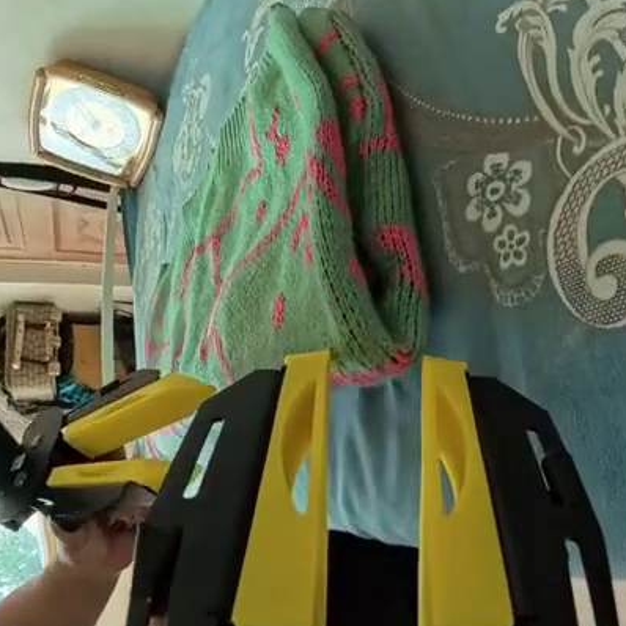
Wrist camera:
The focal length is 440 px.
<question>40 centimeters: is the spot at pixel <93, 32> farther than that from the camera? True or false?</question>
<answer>true</answer>
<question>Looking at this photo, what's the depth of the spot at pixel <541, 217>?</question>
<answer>14.9 centimeters</answer>
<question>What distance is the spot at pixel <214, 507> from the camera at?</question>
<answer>7.5 centimeters</answer>
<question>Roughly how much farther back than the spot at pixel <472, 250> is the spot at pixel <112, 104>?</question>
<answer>74.6 centimeters</answer>
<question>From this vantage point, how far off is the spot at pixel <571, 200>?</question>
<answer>13.8 centimeters</answer>
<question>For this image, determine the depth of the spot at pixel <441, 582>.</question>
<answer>5.9 centimeters</answer>
